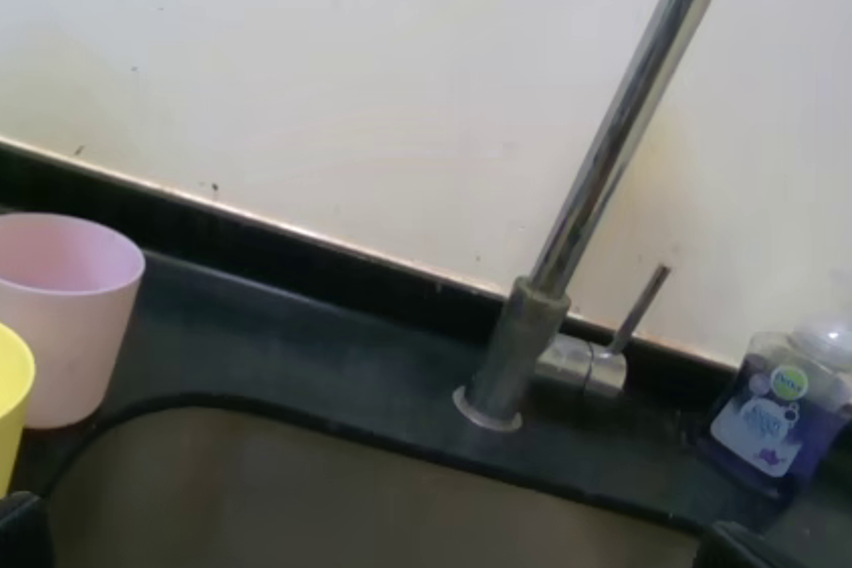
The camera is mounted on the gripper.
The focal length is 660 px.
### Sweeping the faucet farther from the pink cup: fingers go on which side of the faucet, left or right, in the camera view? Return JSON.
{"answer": "left"}

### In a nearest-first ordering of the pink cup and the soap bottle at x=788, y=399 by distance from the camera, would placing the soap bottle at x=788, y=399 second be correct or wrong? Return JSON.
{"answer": "correct"}

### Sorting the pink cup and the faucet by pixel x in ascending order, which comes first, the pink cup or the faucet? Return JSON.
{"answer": "the pink cup"}

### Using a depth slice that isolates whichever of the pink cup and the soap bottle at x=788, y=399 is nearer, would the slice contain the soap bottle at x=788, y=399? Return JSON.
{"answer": "no"}

